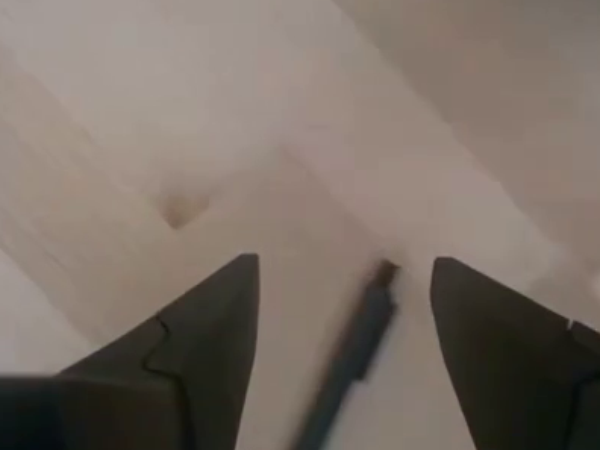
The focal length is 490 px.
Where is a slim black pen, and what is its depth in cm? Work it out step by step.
Position in the image: (344, 359)
Edges: (329, 364), (363, 380)
Size in the image = √((363 - 329)² + (380 - 364)²) = 38 px
True size ≈ 1.4 cm
Distance from the camera = focal length · true size / size in the image = 490 · 1.4 / 38 = 18.1 cm
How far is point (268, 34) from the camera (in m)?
0.181
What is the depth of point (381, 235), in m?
0.181
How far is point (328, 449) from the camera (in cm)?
17.7
